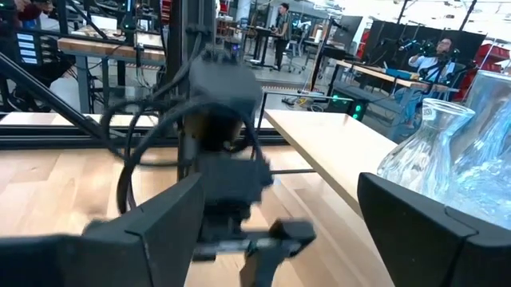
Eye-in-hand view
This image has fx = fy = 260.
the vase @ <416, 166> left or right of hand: Right.
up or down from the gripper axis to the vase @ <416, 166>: Down.
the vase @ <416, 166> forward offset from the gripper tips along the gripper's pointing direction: 0.099 metres.
